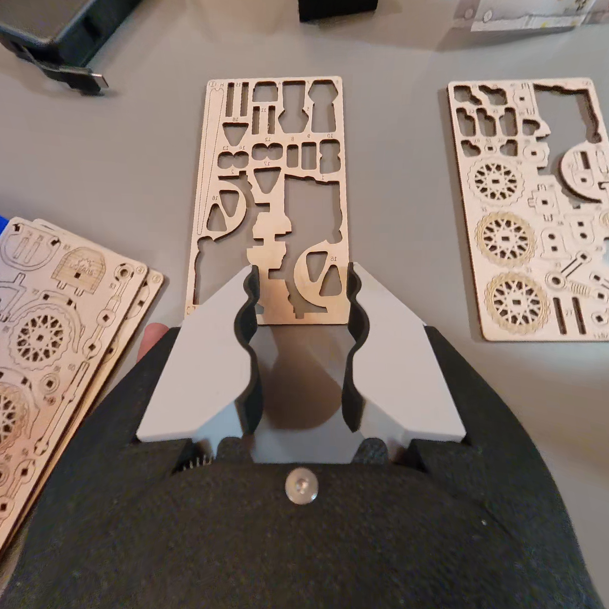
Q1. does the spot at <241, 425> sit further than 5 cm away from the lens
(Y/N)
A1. Y

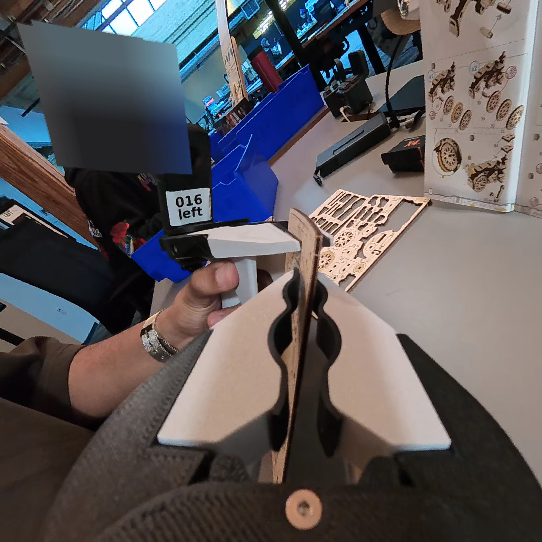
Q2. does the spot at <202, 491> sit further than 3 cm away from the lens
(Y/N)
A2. Y

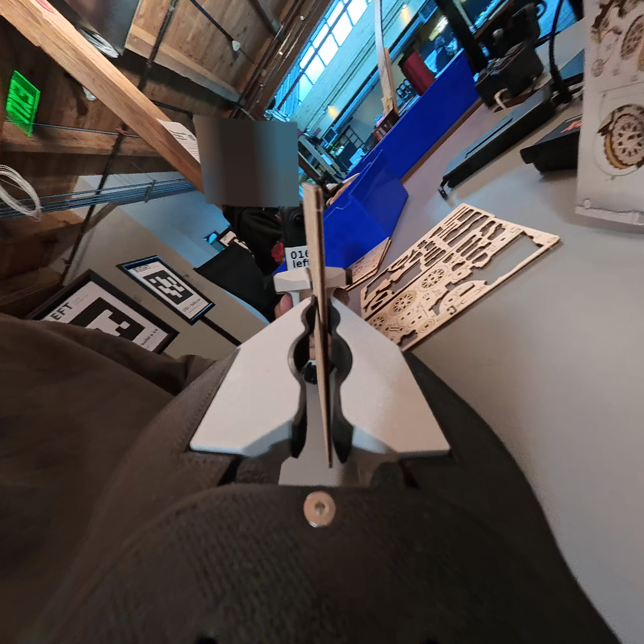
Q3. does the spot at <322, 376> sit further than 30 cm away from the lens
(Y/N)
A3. N

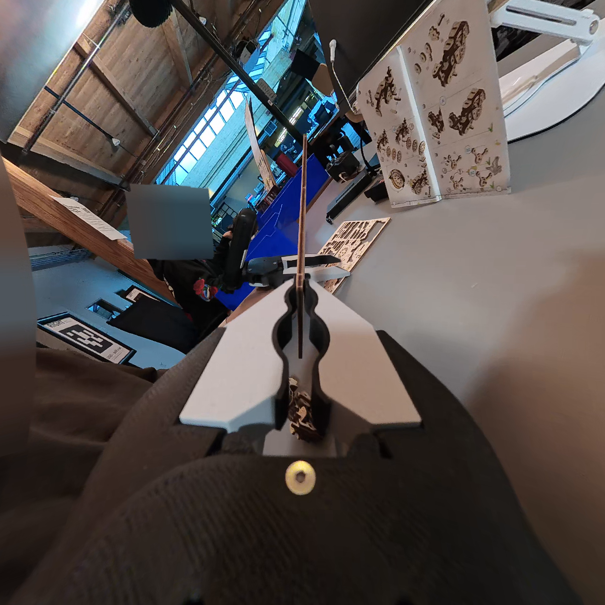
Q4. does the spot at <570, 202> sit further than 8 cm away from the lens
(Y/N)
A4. Y

